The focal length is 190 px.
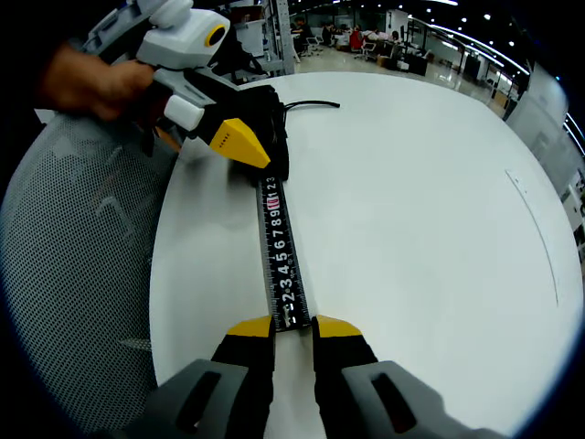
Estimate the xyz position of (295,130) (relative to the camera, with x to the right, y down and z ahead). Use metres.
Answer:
(0.001, -0.132, 0.242)

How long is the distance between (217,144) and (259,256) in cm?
9.6

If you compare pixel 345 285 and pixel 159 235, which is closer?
pixel 345 285

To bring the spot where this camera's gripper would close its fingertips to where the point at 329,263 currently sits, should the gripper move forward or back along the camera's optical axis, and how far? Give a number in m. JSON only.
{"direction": "forward", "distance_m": 0.020}

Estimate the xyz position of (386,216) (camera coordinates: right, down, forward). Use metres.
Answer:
(0.083, -0.009, 0.162)

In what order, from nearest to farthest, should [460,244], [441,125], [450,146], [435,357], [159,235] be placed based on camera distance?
1. [435,357]
2. [460,244]
3. [159,235]
4. [450,146]
5. [441,125]

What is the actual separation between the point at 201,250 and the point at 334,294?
0.12 m

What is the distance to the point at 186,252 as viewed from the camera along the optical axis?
0.524 ft

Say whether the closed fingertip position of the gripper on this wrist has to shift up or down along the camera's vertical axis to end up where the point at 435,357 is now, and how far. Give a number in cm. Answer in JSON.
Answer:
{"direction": "down", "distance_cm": 4.1}

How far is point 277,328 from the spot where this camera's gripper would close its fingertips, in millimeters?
25

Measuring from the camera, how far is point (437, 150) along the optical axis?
21.1 centimetres

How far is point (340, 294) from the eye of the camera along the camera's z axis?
0.13 m

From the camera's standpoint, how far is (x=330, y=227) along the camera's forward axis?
0.16m

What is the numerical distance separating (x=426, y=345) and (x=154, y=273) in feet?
0.81

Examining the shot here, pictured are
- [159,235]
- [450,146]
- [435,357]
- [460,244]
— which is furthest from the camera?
[450,146]

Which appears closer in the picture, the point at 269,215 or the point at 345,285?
the point at 345,285

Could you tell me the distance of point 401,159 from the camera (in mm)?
200

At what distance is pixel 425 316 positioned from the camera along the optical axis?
0.373 ft

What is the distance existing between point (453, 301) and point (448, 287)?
0.046 ft

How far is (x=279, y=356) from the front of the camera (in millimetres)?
113

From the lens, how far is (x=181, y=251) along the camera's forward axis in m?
0.16

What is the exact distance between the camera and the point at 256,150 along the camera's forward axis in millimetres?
139

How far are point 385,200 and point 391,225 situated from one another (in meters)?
0.03

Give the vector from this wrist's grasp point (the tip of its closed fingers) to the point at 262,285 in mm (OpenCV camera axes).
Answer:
(-29, -17, 15)

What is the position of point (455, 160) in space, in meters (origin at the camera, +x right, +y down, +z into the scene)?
(0.238, -0.098, 0.200)

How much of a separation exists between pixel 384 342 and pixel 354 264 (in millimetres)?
66
